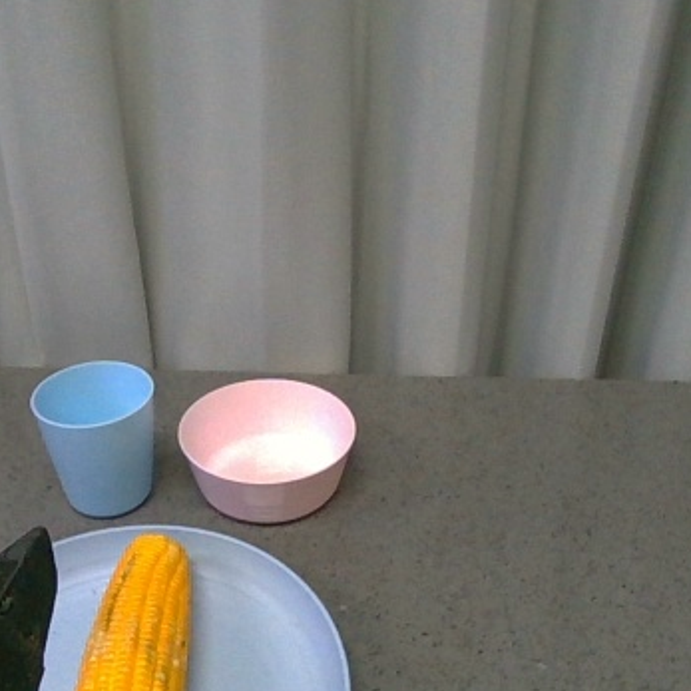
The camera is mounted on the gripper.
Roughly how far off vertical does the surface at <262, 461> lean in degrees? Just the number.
75
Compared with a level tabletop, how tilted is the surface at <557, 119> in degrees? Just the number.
89
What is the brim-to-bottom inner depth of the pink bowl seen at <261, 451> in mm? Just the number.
44
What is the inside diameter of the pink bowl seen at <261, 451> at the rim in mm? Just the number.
113
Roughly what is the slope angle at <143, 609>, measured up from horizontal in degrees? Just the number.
13
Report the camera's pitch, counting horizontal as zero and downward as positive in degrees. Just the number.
29
